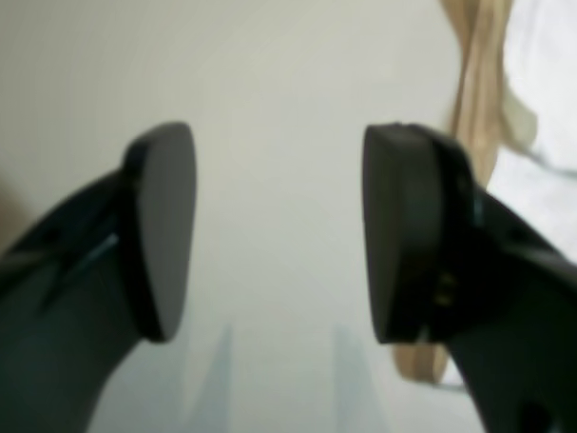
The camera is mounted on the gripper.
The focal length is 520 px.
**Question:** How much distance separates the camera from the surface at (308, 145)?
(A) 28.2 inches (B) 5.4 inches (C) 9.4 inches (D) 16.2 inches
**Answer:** (C)

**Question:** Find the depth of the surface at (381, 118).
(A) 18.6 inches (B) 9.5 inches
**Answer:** (B)

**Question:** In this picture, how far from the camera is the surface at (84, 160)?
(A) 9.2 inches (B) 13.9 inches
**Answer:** (A)

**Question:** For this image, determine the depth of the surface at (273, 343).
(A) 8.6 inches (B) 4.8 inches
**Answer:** (A)

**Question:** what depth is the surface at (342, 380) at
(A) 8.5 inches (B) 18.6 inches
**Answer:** (A)

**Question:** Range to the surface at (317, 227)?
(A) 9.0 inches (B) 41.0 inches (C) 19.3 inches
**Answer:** (A)

